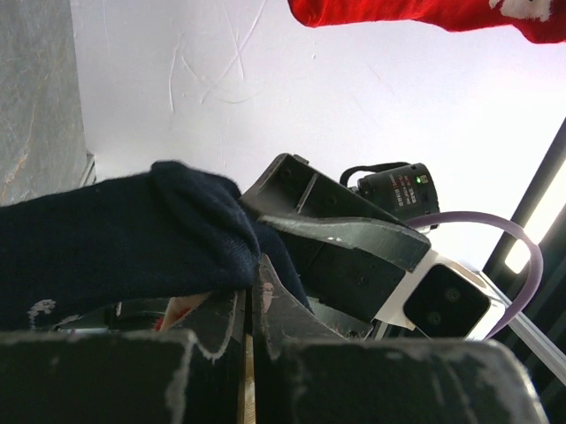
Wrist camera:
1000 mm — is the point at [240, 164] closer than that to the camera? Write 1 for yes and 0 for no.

1

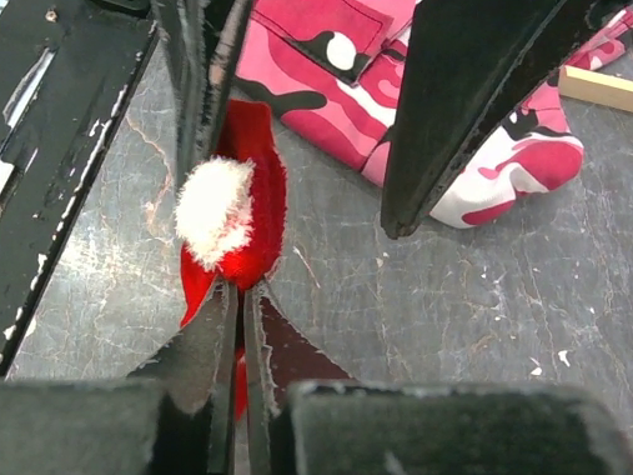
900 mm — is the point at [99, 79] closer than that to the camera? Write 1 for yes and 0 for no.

1

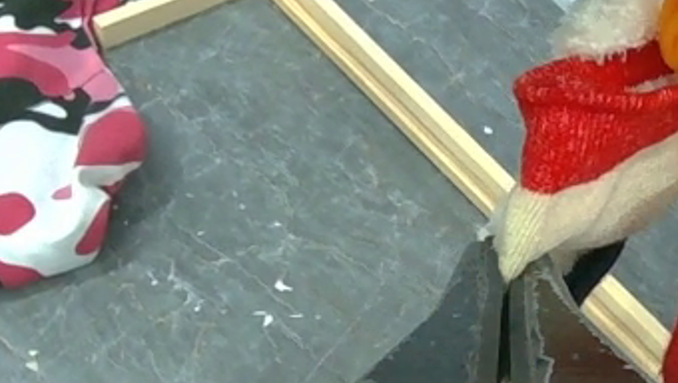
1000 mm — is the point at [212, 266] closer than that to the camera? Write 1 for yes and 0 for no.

1

